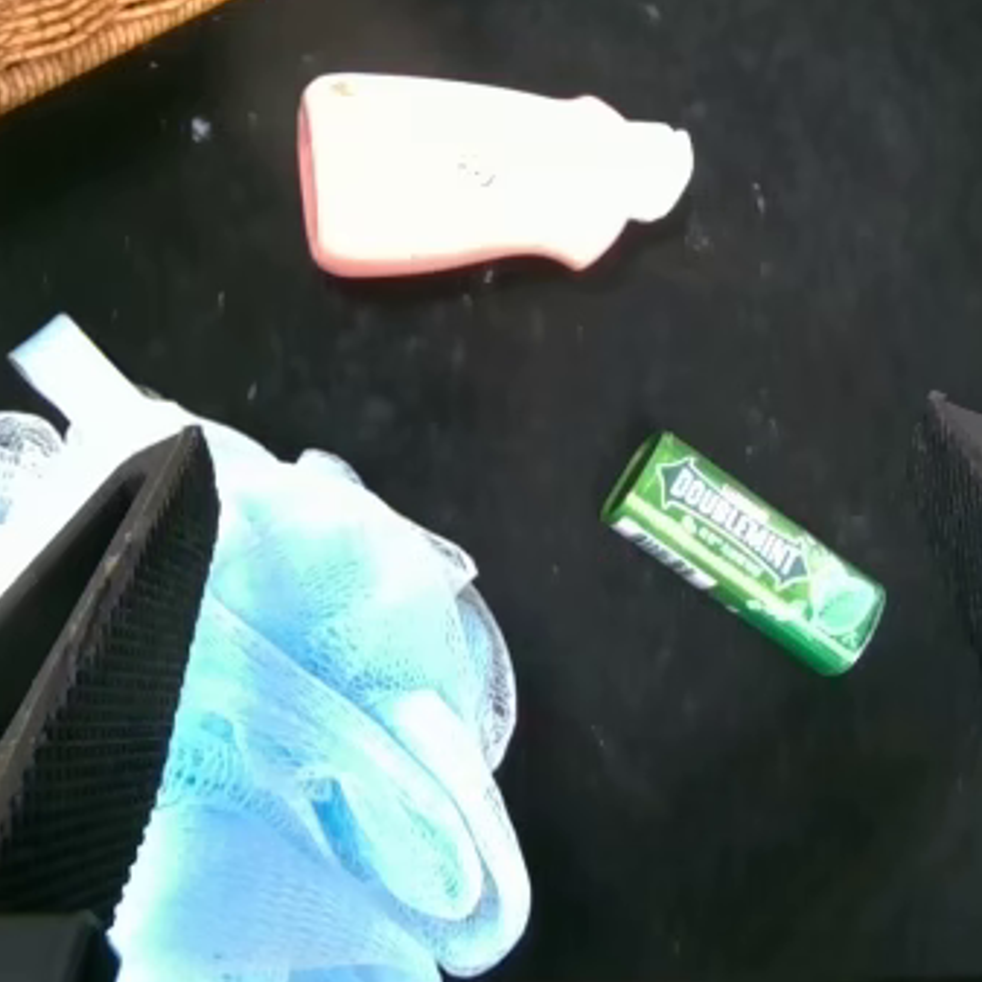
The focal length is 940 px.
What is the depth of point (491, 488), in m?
0.26
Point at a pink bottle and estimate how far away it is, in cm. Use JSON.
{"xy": [447, 176], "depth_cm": 24.9}
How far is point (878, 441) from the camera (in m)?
0.30
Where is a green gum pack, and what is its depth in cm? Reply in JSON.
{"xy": [747, 555], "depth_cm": 25.9}
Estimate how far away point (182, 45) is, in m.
0.27
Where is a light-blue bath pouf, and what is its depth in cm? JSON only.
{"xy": [301, 715], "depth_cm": 13.4}
